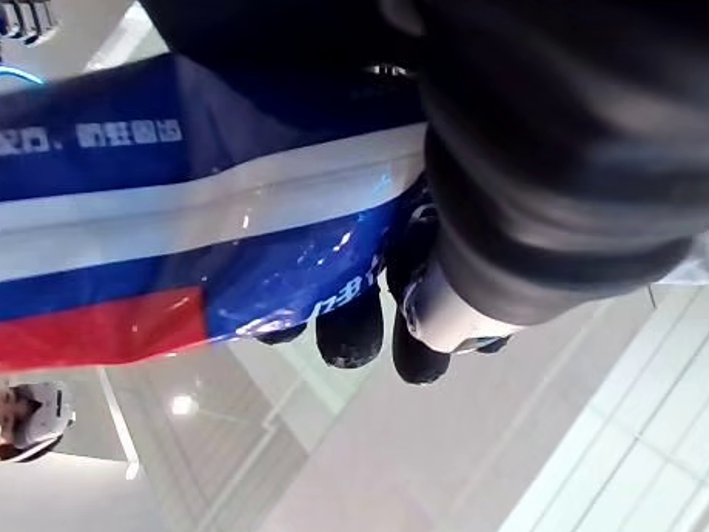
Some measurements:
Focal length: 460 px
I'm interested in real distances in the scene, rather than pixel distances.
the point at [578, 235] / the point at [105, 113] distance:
2.8 inches
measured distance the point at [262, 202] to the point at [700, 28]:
2.6 inches
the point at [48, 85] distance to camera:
3.1 inches
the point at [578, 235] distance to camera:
2.3 inches
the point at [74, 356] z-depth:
3.3 inches
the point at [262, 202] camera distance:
3.3 inches
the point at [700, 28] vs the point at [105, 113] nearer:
the point at [700, 28]
